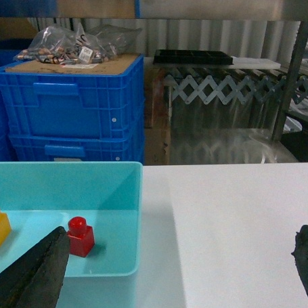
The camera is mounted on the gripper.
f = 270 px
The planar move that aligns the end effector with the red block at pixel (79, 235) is 120 mm to the left and 210 mm down.
